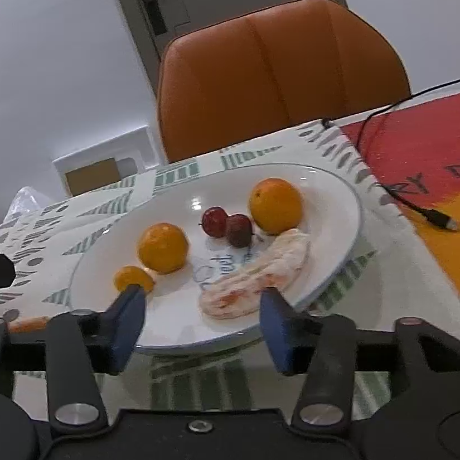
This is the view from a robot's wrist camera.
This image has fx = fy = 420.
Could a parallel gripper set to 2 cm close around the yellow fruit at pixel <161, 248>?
no

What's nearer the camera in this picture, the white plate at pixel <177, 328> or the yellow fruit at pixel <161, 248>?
the white plate

